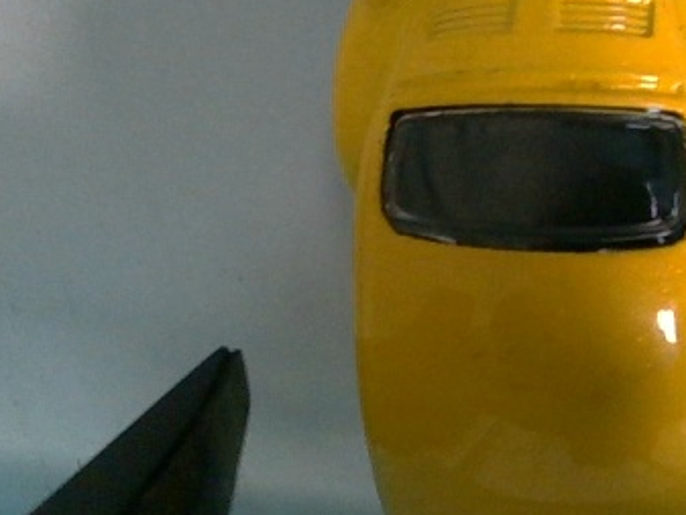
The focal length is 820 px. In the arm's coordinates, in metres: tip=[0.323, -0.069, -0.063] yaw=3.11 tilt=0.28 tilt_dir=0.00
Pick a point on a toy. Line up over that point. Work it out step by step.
Toy: at (558, 296)
Going straight down, the gripper lands at: (516, 353)
Gap right in the picture ≈ 0.006 m
Gap up in the picture ≈ 0.028 m
Picture right, in the arm's axes = (cos(yaw), sin(yaw)) = (cos(3.11), sin(3.11)) = (-1.000, 0.032)
Picture up, in the arm's axes = (-sin(yaw), cos(yaw)) = (-0.032, -1.000)
Move = gap right × picture right + gap up × picture up = 0.006 × (-1.000, 0.032) + 0.028 × (-0.032, -1.000) = (-0.007, -0.028) m
Goal = tip + move = (0.323, -0.069) + (-0.007, -0.028) = (0.316, -0.097) m
Distance to move = √((-0.007)² + (-0.028)²) = 0.029 m
Lined up already (within 0.02 m)? 0.029 ≥ 0.02, so no
